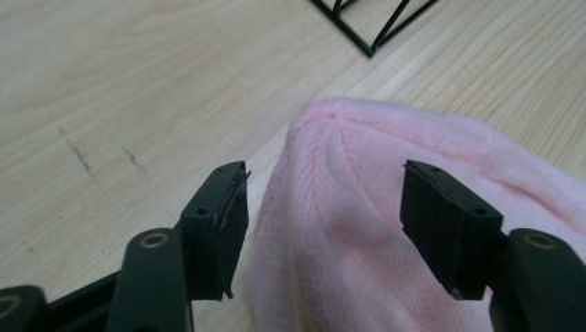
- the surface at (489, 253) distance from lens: 2.9 in.
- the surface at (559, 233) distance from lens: 6.1 in.
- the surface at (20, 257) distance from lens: 5.7 in.
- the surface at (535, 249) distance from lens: 2.4 in.
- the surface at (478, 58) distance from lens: 7.0 in.
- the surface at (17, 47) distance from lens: 6.6 in.
